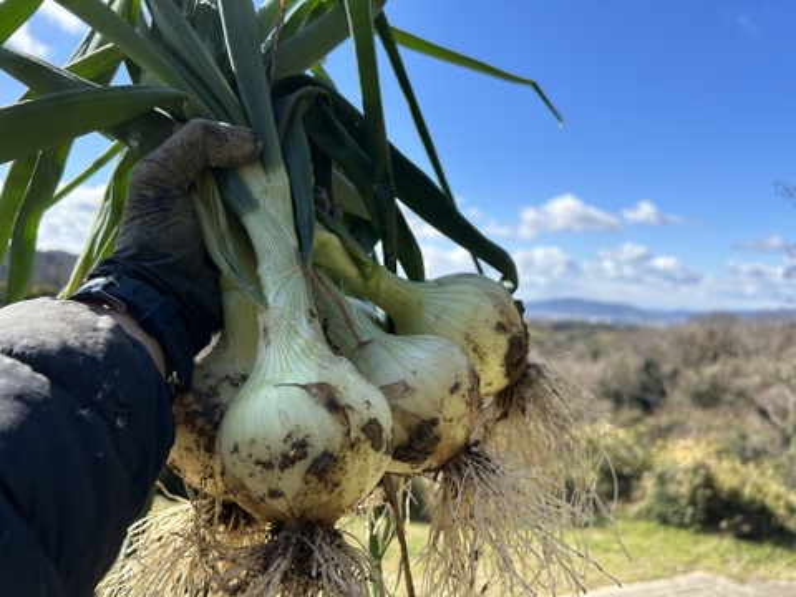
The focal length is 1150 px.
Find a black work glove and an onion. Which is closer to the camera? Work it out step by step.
Black work glove: at (169, 242), depth ≈ 68.9 cm
Onion: at (302, 428), depth ≈ 60.5 cm
Depths: 60.5 < 68.9
Answer: onion
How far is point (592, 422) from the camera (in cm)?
89.4
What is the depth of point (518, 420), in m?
0.848
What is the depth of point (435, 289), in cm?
75.1
